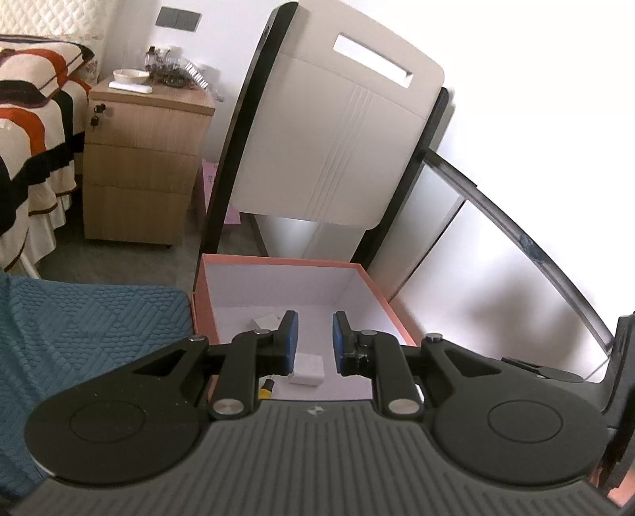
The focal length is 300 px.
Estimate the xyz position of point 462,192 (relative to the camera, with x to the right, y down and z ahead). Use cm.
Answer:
(25.9, -10.1, 47.5)

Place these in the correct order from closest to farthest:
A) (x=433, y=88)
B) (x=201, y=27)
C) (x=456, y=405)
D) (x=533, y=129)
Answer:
(x=456, y=405), (x=533, y=129), (x=433, y=88), (x=201, y=27)

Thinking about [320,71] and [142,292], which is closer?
[320,71]

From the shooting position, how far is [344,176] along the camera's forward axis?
1.575 feet

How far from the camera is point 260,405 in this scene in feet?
0.198

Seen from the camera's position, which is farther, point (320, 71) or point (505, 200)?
point (505, 200)

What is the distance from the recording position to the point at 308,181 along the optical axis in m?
0.457

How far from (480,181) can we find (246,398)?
51.1cm

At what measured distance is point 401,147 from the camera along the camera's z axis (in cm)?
48.9

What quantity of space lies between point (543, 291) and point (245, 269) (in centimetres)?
46.9

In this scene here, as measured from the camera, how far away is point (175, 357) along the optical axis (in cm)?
8.2

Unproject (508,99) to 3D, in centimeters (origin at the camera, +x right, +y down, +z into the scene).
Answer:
(33.2, -26.0, 38.5)

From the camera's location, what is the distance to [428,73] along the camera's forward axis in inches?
16.51

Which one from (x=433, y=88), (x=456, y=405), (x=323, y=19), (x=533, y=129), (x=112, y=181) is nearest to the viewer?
(x=456, y=405)

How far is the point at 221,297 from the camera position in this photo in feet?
1.603

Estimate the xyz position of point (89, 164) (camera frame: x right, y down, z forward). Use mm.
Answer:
(-725, -271, 716)

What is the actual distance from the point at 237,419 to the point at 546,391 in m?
0.076

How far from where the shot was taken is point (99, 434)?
0.040 m

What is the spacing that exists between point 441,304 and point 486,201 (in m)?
0.198

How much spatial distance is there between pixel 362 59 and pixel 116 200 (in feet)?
2.939

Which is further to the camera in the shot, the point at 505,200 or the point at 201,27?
the point at 201,27

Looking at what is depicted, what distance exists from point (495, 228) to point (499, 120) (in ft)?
0.627

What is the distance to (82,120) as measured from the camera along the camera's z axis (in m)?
0.685
